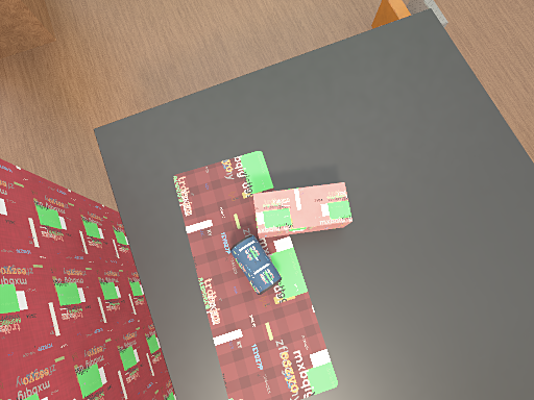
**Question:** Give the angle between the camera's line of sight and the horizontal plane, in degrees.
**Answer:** 76 degrees

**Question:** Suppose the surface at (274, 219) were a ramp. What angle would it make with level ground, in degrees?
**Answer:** 0 degrees

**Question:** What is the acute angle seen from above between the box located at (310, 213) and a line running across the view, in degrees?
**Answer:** 8 degrees

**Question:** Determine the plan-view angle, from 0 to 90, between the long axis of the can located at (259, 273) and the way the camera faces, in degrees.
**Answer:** 34 degrees

